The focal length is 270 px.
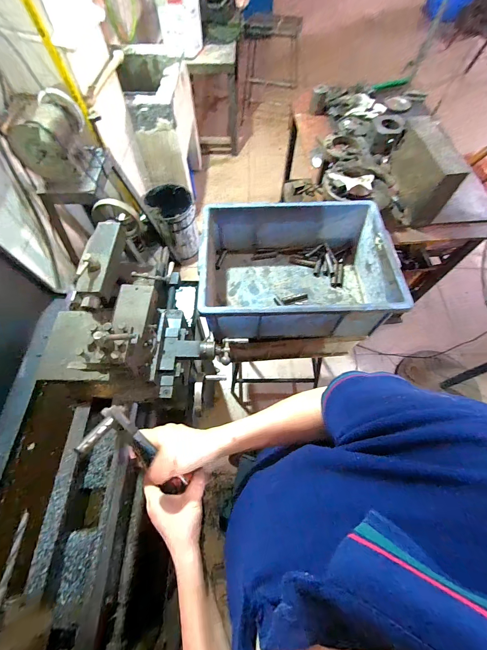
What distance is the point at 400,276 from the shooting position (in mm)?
641

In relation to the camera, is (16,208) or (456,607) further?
(16,208)

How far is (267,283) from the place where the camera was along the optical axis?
2.734 ft

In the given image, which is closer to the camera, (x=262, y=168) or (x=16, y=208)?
(x=16, y=208)

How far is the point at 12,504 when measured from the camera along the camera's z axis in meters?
0.647

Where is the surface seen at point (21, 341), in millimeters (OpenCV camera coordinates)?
(-603, 46, 744)

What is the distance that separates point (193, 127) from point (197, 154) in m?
0.194

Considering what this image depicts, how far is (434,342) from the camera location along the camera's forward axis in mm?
1513

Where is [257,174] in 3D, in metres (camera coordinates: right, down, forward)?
(0.112, -1.209, 2.195)

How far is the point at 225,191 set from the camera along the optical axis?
2067 mm

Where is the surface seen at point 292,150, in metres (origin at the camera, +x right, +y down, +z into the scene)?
(0.309, -1.104, 1.730)

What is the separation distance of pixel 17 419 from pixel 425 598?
0.883m

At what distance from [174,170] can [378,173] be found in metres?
1.252

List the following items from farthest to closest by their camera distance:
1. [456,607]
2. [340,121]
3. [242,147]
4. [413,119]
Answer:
[242,147], [340,121], [413,119], [456,607]

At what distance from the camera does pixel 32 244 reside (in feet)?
3.698

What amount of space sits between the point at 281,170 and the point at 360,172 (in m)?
1.553

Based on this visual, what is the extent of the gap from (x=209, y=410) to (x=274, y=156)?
2.165 m

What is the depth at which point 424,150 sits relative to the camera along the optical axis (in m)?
0.884

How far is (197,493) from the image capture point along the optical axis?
1.273 ft

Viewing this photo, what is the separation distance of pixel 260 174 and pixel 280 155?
333 millimetres

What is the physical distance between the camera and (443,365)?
1482mm

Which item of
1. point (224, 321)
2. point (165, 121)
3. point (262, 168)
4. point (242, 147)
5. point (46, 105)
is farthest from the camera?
point (242, 147)

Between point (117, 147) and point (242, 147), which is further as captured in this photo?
point (242, 147)
